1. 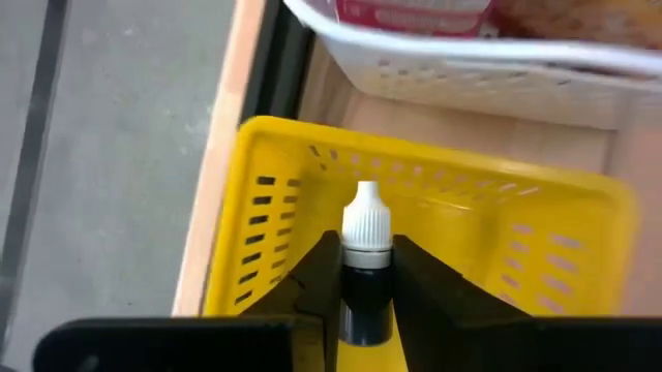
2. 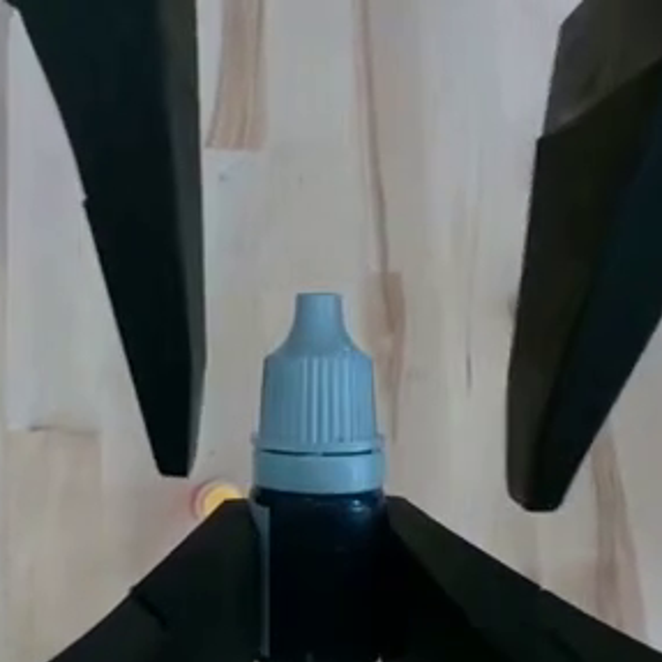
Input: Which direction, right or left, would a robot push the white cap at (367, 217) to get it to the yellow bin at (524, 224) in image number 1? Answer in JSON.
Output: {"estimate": "right"}
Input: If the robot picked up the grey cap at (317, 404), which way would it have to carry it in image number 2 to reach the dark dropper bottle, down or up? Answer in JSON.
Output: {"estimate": "down"}
